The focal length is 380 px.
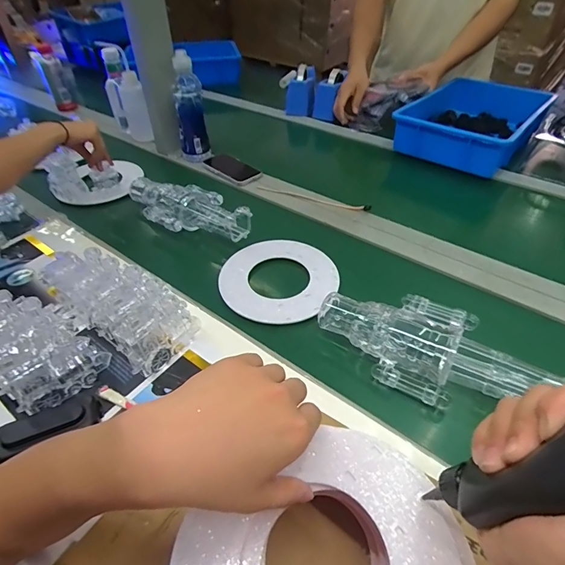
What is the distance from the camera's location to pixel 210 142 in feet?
3.084

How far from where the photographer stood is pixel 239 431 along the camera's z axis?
233 millimetres

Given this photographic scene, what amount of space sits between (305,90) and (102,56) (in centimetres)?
54.0

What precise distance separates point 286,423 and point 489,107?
1.215 meters

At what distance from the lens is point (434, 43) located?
43.96 inches

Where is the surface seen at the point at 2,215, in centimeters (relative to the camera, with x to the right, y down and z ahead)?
(-54.7, -13.2, 74.4)

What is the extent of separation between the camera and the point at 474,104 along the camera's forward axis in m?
1.110

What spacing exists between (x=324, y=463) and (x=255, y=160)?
1280 mm

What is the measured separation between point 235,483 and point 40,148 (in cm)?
66.8

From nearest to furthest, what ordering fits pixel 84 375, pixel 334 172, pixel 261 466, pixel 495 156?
pixel 261 466 < pixel 84 375 < pixel 495 156 < pixel 334 172

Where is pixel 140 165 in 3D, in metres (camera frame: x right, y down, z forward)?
(-0.361, -0.298, 0.971)

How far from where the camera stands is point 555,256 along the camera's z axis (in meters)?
0.939

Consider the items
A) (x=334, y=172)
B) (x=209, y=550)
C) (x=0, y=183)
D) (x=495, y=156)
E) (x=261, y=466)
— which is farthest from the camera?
(x=334, y=172)

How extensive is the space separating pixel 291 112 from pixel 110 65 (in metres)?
0.504

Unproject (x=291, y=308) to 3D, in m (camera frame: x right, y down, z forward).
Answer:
(0.014, 0.039, 0.581)

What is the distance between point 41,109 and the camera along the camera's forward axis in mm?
1306

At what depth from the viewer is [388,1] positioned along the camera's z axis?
1.112 m

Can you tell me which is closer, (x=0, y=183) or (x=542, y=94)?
(x=0, y=183)

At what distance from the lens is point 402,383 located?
18.83 inches

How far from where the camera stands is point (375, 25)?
1100mm

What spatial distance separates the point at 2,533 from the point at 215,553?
0.520ft

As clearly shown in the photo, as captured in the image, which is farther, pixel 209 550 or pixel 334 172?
pixel 334 172

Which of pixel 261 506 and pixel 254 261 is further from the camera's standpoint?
pixel 254 261
